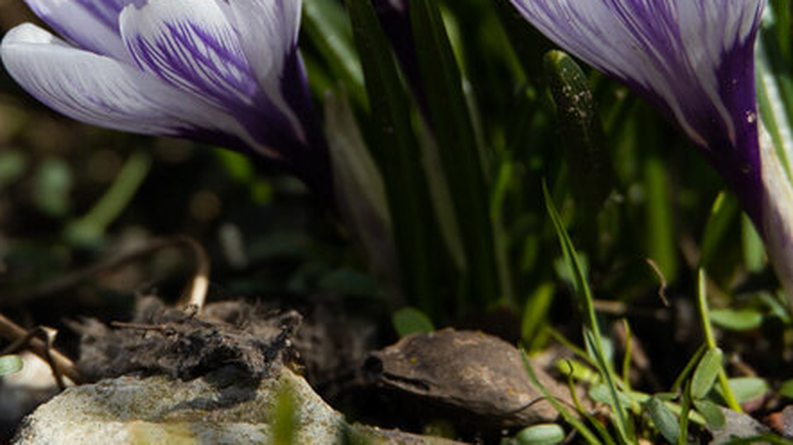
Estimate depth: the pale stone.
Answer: Roughly 30.9 cm
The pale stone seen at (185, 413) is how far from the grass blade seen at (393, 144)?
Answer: Roughly 5.4 cm
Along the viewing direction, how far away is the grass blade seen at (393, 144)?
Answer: Roughly 32.9 cm
